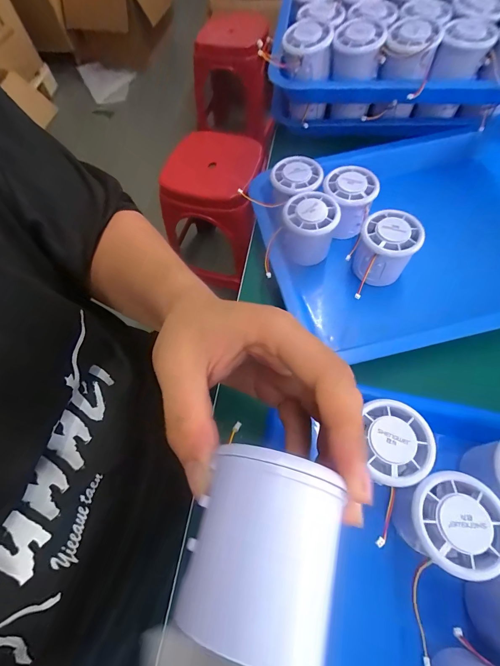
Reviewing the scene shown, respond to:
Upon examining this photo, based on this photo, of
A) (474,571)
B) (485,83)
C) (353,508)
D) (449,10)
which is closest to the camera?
(353,508)

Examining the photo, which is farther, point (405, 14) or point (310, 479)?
point (405, 14)

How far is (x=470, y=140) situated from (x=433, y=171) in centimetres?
4.6

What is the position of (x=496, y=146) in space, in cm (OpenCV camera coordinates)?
(28.5, -21.5, 35.8)

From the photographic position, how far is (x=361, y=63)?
0.35 m

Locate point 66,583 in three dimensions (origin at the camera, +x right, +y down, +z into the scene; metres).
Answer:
(-0.146, 0.199, 0.247)

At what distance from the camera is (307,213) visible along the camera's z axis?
30.8 centimetres

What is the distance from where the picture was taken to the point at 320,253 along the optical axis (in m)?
0.33

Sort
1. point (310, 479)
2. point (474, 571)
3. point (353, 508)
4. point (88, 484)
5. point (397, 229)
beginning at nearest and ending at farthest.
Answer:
point (310, 479) < point (353, 508) < point (474, 571) < point (88, 484) < point (397, 229)

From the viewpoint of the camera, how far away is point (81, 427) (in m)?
0.27

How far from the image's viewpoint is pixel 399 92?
35.0 centimetres

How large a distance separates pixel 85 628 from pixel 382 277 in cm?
41.3

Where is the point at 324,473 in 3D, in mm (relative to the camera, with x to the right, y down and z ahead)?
(26, 50, 109)

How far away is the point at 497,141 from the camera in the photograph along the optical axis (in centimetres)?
35.8

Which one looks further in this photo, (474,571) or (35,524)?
(35,524)

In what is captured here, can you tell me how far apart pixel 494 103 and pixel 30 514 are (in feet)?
2.02

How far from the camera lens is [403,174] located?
0.41 meters

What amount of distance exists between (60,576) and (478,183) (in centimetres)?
58.4

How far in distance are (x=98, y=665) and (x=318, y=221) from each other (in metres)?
0.42

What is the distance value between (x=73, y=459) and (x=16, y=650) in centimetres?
14.2

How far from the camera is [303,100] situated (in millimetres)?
390

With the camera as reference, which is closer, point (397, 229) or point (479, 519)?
point (479, 519)

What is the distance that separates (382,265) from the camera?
0.30 m
